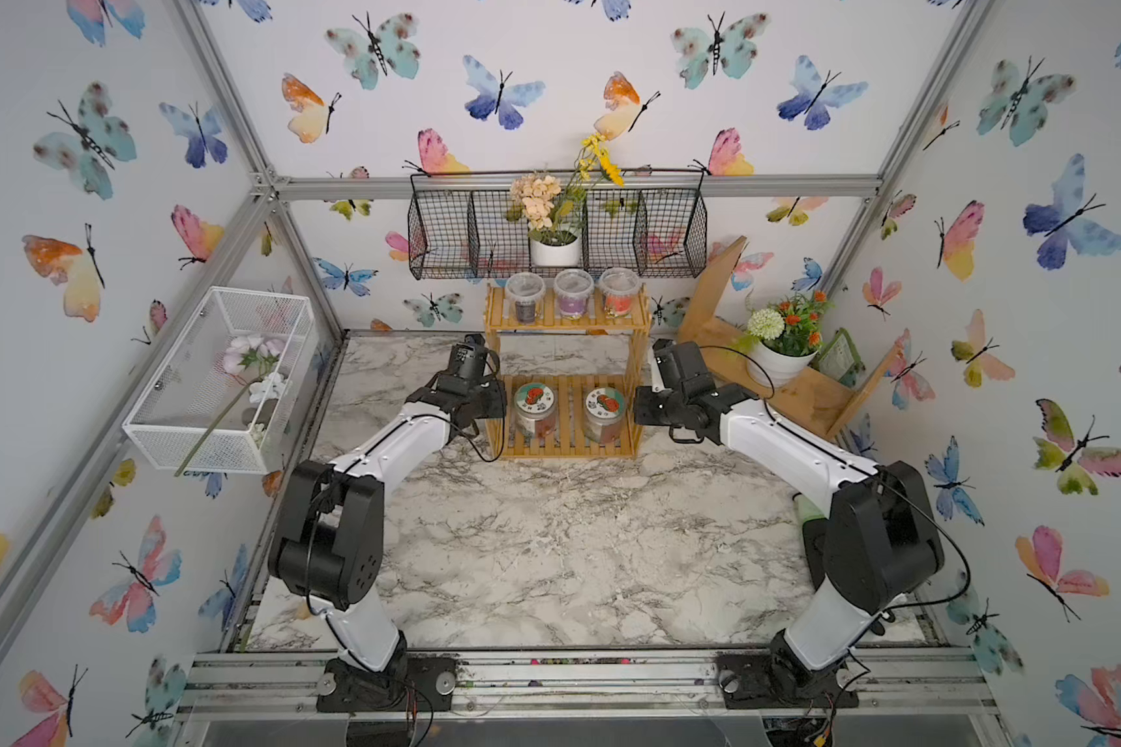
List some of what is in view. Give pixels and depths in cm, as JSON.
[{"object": "green seed packet", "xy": [841, 360], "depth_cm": 111.9}, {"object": "white pot orange flowers", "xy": [781, 345], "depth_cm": 97.3}, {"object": "white pot beige flowers", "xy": [554, 212], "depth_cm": 88.3}, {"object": "pink artificial flower stem", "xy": [249, 357], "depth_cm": 75.8}]
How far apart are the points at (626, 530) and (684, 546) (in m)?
0.107
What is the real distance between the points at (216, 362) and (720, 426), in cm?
72.9
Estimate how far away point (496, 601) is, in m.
0.833
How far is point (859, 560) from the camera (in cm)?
46.7
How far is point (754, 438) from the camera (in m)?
0.594
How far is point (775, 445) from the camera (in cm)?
56.6
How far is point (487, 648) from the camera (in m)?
0.792
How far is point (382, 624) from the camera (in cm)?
62.2
